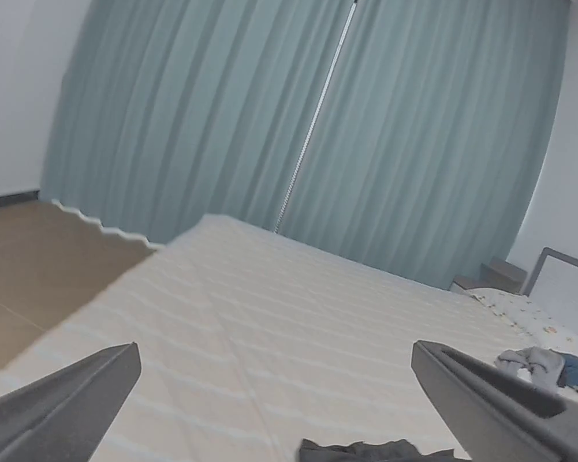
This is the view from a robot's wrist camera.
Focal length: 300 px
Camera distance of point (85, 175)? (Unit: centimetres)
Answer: 165.5 cm.
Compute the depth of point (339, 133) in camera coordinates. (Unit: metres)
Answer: 1.671 m.
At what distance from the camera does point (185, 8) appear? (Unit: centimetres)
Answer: 143.5 cm.
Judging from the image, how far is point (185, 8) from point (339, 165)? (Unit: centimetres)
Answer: 133.6 cm.
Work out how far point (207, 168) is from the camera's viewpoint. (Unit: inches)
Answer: 66.1 in.
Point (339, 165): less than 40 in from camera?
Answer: No.
